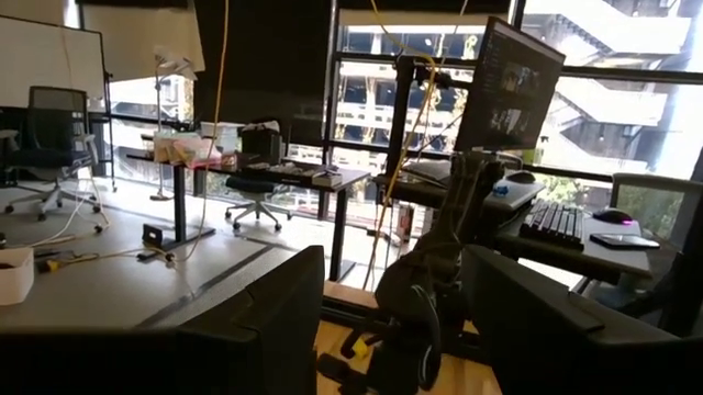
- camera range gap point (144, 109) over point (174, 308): 1.72 m
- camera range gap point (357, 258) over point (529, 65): 1.72 m
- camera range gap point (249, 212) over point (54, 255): 1.03 m
